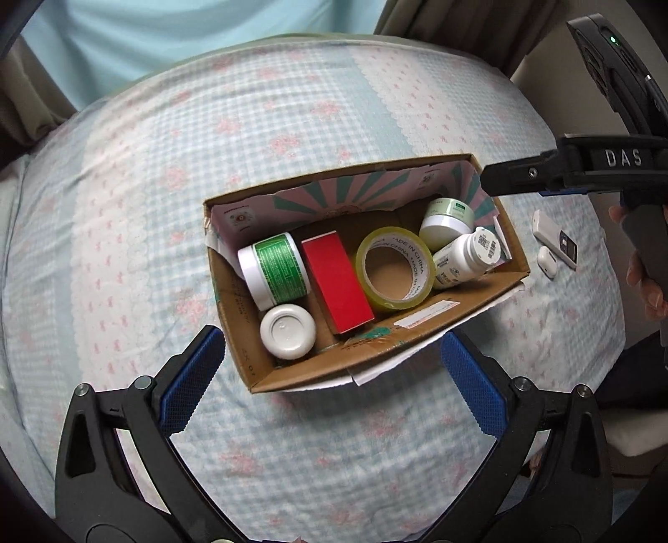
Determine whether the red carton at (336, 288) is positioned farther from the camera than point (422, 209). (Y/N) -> N
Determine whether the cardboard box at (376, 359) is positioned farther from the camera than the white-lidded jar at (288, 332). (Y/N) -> N
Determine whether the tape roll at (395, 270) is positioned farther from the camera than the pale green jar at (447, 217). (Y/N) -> Y
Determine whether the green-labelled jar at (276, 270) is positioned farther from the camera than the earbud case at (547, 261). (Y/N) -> N
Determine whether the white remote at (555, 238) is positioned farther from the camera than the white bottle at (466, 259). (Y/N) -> Y
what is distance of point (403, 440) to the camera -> That's 10.4 in.
